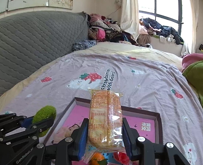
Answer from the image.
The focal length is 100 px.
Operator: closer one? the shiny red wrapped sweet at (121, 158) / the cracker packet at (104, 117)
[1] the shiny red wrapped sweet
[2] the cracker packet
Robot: 2
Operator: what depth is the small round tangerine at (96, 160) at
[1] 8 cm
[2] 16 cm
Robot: 2
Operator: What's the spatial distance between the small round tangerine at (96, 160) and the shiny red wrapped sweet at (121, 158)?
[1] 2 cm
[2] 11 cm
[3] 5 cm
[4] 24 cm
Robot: 3
